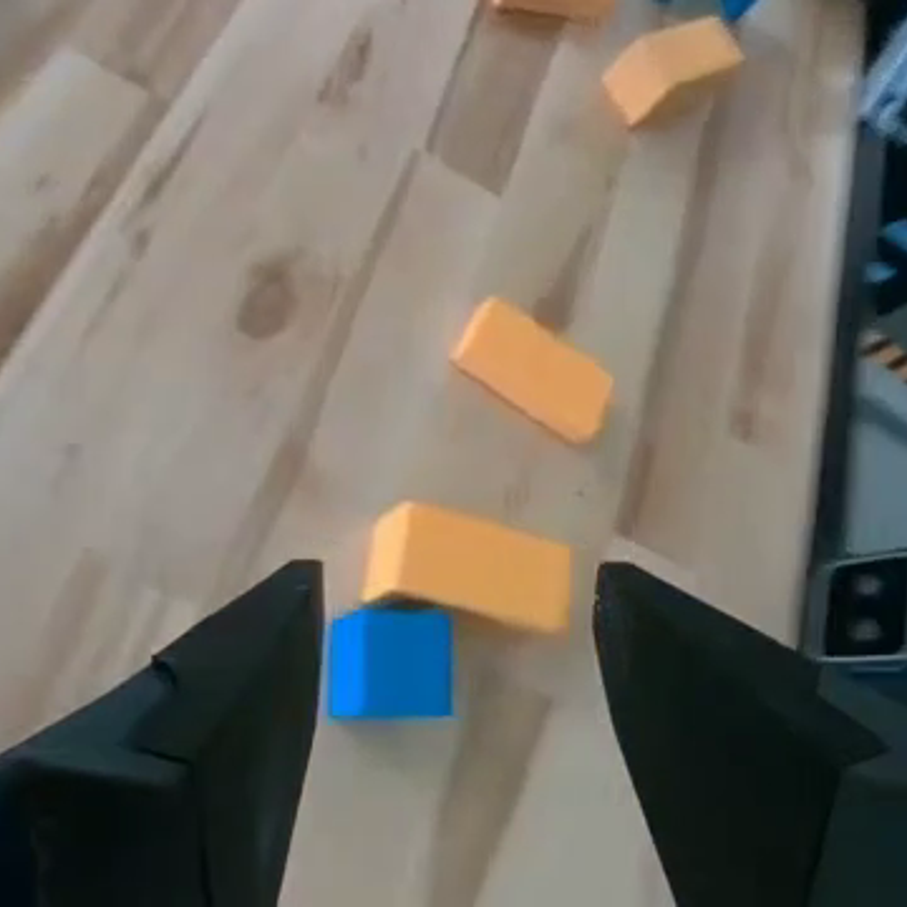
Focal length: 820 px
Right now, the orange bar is 0.15 m from the gripper tips.
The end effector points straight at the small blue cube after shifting 0.01 m left and 0.08 m down.
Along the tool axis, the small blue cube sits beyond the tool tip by 0.11 m.
